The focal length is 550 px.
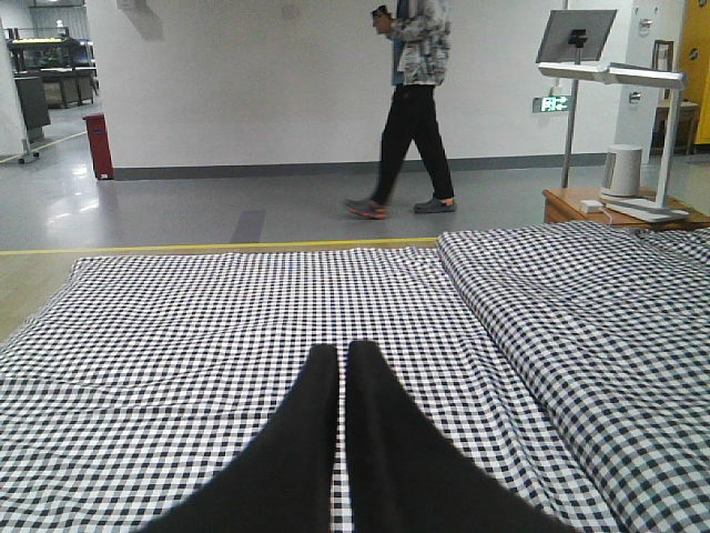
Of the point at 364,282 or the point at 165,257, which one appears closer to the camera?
the point at 364,282

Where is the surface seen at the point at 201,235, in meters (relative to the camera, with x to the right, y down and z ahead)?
(-0.851, -0.047, 3.327)

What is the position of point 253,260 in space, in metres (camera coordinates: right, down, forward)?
(-0.243, 0.046, 1.510)

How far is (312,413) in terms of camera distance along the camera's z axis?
0.282ft

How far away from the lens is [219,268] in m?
1.463

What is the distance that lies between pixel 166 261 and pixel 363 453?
4.950ft

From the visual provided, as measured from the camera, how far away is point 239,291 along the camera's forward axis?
131.7cm

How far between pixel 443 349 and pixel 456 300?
21.4 centimetres

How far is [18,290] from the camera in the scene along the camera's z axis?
2615mm

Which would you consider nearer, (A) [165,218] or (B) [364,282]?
(B) [364,282]

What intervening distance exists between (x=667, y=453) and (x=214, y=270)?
108.9cm

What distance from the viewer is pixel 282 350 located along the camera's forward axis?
1052mm

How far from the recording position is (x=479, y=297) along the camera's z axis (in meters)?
1.152

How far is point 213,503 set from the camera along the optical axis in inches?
2.51

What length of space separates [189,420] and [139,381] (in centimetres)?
15.9

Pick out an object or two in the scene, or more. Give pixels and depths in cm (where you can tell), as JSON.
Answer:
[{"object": "person", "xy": [409, 106]}, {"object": "checked cloth", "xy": [200, 323], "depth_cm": 116.5}]

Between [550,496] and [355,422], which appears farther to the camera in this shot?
[550,496]

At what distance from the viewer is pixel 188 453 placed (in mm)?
786
